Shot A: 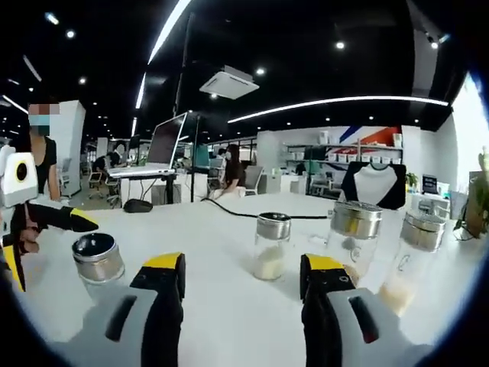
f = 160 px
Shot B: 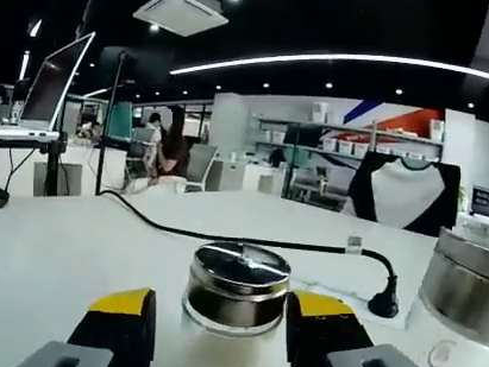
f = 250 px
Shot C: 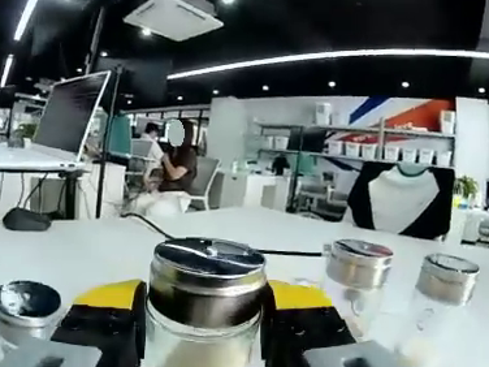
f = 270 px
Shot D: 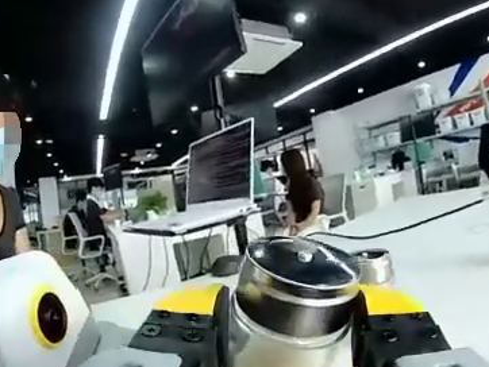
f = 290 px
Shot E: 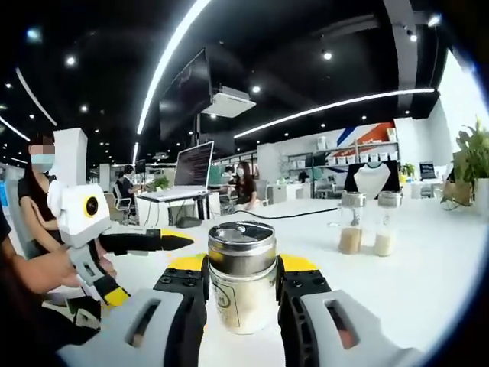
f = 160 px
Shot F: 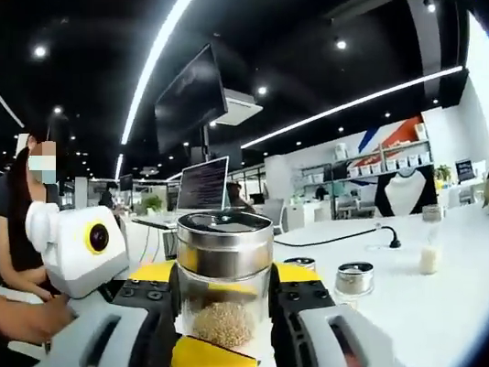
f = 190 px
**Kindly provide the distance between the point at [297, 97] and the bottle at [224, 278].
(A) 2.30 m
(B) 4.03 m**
(B) 4.03 m

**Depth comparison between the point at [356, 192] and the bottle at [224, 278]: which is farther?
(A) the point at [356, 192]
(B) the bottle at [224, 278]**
(A) the point at [356, 192]

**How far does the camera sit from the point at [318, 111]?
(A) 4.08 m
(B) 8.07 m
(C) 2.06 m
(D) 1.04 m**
(A) 4.08 m

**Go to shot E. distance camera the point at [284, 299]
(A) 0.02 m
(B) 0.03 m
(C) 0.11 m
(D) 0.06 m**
(D) 0.06 m

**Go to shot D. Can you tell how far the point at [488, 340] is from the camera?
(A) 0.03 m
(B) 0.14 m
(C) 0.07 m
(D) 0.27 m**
(B) 0.14 m

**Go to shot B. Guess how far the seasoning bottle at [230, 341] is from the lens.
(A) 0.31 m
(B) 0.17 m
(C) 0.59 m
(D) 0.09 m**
(D) 0.09 m

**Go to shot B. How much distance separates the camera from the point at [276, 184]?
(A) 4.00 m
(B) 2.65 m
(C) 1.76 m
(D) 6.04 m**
(A) 4.00 m

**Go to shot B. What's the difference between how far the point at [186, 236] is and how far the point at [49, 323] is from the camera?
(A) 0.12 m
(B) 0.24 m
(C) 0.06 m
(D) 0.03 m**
(B) 0.24 m

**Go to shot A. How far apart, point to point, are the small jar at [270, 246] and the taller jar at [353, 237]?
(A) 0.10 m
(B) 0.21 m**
(A) 0.10 m

